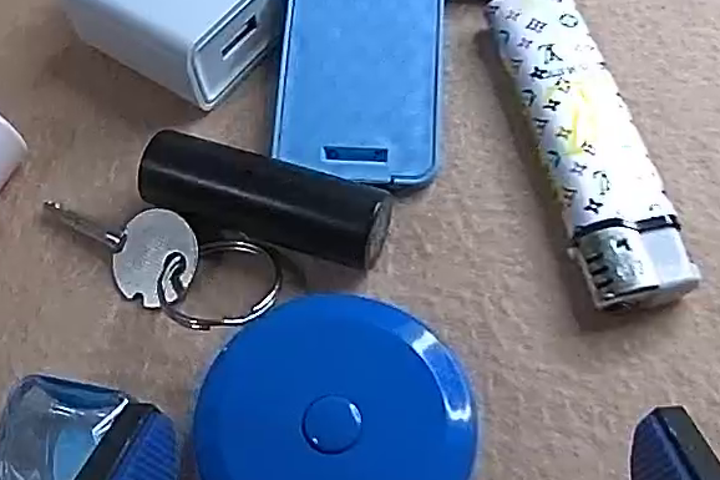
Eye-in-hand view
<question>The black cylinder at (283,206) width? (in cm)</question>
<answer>Roughly 1.6 centimeters</answer>
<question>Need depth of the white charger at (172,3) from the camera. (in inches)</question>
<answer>Roughly 6.5 inches</answer>
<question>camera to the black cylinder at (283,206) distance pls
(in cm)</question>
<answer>Roughly 14.7 centimeters</answer>
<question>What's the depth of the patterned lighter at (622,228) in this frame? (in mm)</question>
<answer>Roughly 147 millimeters</answer>
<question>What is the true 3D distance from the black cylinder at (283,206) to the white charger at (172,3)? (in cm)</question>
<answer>Roughly 5.7 centimeters</answer>
